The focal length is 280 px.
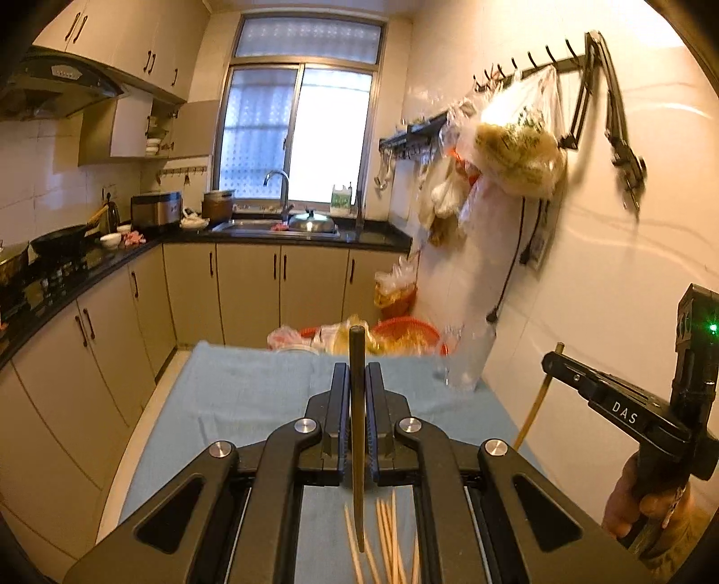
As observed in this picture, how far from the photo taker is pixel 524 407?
1.976 feet

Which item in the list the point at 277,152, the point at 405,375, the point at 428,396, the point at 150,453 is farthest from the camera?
the point at 277,152

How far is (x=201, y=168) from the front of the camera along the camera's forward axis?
158.7 centimetres

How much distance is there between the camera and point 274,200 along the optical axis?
75.14 inches

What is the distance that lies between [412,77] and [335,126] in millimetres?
683

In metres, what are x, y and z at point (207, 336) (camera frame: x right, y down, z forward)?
(-0.956, 0.237, 1.567)

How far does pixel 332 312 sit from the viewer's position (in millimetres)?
1620

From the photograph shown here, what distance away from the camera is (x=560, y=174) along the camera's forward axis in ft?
1.51

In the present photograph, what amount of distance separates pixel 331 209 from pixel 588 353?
1.81 m

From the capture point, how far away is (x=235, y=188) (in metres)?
1.83

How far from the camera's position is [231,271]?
1415 millimetres

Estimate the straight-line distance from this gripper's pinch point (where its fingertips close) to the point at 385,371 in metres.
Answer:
0.51

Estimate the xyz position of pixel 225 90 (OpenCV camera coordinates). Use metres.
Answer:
(-0.980, -1.550, 1.427)

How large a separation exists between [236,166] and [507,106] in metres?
1.91

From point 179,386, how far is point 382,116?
2.02m

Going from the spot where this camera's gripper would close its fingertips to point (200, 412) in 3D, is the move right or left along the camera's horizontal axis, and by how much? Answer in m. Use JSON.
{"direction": "left", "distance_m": 0.286}

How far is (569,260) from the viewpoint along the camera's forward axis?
0.49 metres

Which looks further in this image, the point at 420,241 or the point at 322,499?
the point at 420,241

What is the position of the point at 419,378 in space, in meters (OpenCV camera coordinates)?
(0.141, 0.184, 0.610)

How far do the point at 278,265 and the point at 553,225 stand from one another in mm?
1288

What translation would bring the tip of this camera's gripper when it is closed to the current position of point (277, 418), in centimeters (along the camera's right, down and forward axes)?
(-14.3, 17.7, 31.6)

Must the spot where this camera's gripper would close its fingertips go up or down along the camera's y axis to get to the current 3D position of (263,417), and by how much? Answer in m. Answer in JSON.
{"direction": "down", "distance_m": 0.176}

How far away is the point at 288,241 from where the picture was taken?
140.3 centimetres

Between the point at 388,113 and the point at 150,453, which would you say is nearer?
the point at 150,453

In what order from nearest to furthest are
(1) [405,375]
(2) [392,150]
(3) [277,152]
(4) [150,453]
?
(4) [150,453] → (1) [405,375] → (2) [392,150] → (3) [277,152]

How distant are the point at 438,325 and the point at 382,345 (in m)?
0.30

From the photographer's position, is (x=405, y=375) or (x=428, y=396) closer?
(x=428, y=396)
